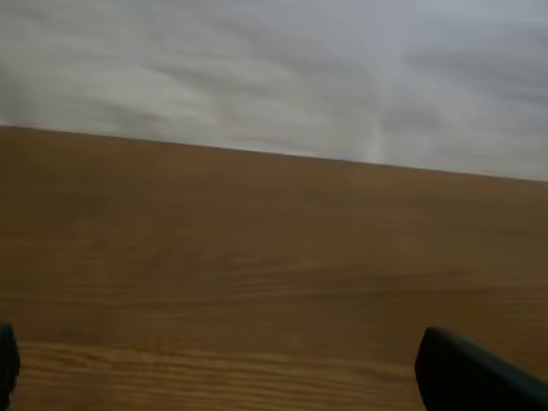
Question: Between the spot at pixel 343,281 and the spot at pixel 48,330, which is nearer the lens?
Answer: The spot at pixel 48,330.

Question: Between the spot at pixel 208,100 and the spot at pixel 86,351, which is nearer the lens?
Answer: The spot at pixel 86,351.

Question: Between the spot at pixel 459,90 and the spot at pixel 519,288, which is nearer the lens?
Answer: The spot at pixel 519,288.

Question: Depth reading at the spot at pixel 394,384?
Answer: 12.7 in.

